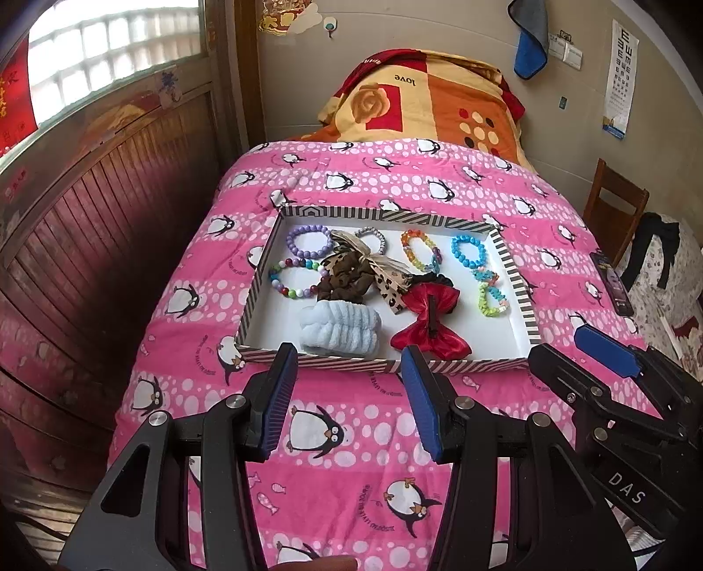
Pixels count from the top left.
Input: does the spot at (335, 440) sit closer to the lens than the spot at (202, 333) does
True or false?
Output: True
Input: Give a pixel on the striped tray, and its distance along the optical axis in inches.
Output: (387, 214), 15 in
